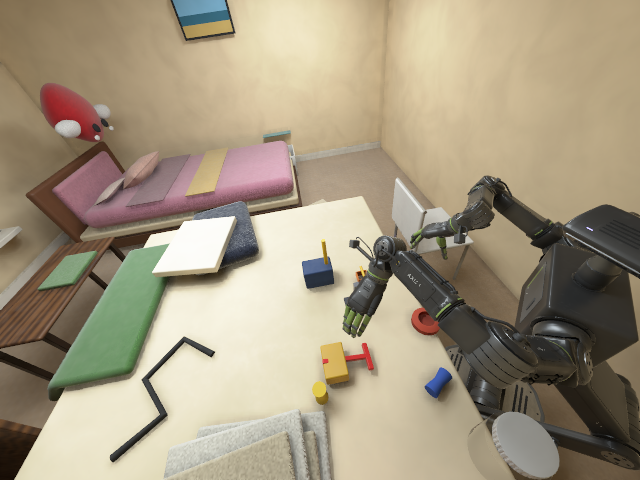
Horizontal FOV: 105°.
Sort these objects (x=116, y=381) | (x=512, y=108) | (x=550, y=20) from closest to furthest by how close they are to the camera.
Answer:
(x=116, y=381), (x=550, y=20), (x=512, y=108)

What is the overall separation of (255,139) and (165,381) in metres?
3.535

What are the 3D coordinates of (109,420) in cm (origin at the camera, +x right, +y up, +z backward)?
(-81.1, -69.5, -94.3)

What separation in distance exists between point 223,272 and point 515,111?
2135 mm

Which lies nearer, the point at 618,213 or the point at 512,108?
the point at 618,213

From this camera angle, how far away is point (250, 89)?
3.366 metres

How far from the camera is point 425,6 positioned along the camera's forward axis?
2321 millimetres

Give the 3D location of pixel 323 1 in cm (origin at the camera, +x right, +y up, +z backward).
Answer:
(4.1, 282.5, -290.0)

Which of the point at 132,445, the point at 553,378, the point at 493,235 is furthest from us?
the point at 493,235

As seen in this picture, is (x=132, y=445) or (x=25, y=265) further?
(x=25, y=265)

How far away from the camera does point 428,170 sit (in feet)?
9.243

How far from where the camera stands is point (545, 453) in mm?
589

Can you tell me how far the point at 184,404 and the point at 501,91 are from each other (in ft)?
8.346

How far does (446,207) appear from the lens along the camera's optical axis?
2600 mm

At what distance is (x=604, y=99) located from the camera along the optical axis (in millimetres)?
1153

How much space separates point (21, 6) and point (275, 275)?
4.093 meters

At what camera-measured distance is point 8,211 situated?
262.2 centimetres

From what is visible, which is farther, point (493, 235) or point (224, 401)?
point (493, 235)

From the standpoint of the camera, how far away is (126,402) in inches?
38.73

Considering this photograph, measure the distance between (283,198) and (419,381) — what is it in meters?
2.273

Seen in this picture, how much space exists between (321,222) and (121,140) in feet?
11.998

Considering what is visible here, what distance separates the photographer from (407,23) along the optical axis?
267.8 cm

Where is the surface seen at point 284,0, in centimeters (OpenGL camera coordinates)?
(-41.2, 278.2, -284.4)
